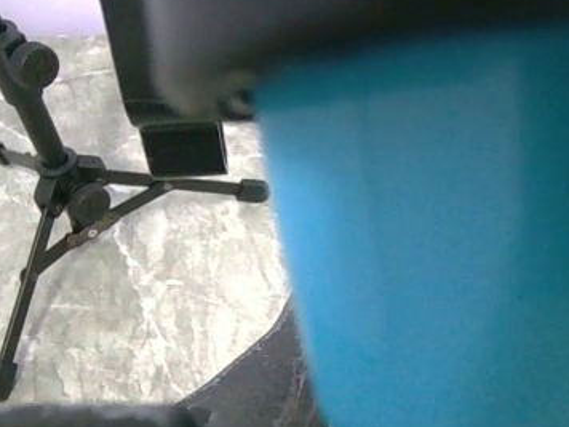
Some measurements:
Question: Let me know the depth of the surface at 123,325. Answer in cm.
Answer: Around 41.9 centimeters

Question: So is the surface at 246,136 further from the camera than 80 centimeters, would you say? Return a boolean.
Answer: False

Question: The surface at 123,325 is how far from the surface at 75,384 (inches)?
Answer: Around 1.6 inches

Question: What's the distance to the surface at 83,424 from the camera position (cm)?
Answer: Around 3.6 centimeters

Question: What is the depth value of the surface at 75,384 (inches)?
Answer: Around 15.6 inches

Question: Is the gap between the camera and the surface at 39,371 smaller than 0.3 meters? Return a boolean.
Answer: False

